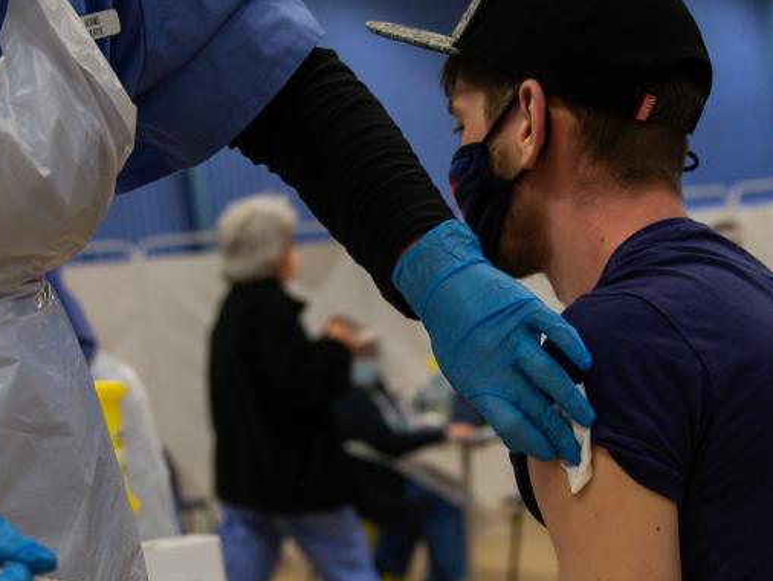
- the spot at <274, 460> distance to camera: 5.0 meters.
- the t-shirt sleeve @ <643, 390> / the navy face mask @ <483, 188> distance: 0.4 meters.
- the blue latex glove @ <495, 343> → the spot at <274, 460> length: 3.3 meters.
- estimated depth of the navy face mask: 1.9 meters.
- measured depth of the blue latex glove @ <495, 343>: 1.7 meters.
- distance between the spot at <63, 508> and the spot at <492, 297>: 0.4 meters.
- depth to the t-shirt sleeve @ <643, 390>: 1.7 meters.
